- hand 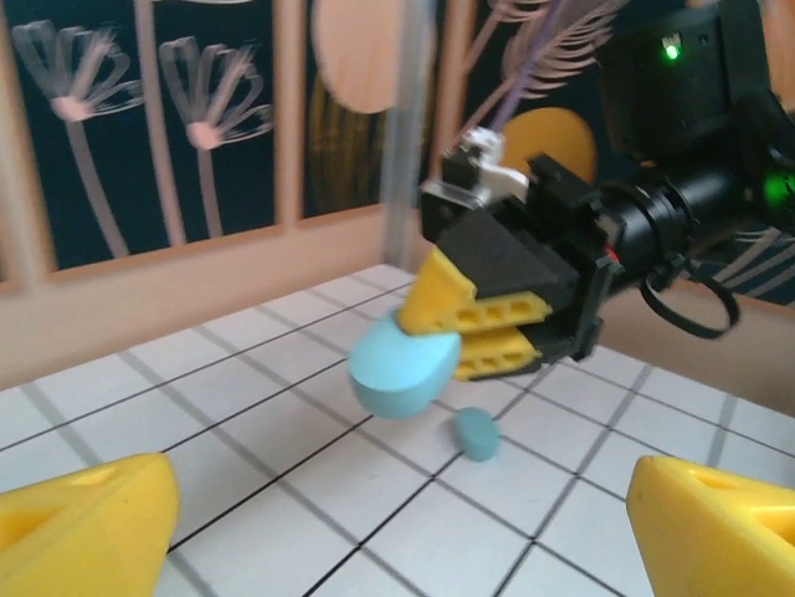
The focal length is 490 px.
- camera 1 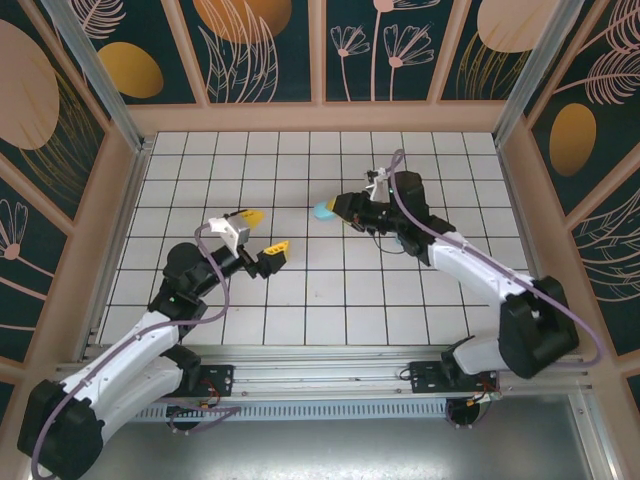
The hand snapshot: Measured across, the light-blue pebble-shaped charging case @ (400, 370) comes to 1.7 inches.
